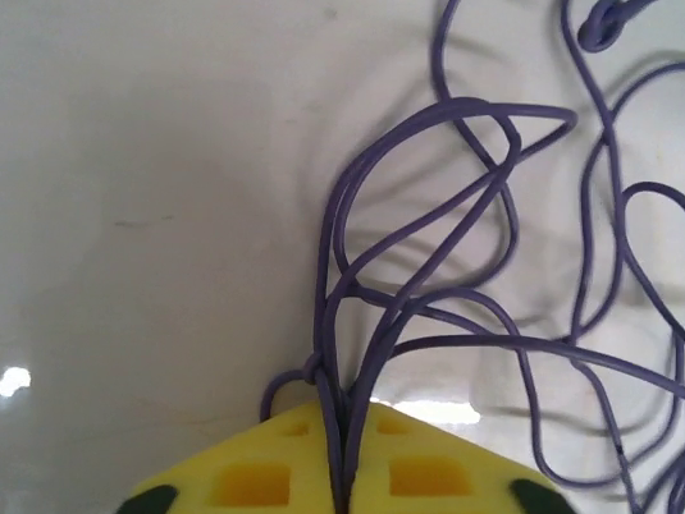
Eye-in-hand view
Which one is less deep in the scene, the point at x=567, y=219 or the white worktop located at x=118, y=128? white worktop located at x=118, y=128
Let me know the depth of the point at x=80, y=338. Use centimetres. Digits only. 8.1
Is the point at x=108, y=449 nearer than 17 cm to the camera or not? yes
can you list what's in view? there's a tangled purple cord, a pair of yellow gripper fingers and a glossy pale surface.
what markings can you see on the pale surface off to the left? faint dark scuffs and a bright glare spot
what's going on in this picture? a yellow gripper is holding a tangled purple cord over a shiny, pale surface.
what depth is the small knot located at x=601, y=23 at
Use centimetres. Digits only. 9.6
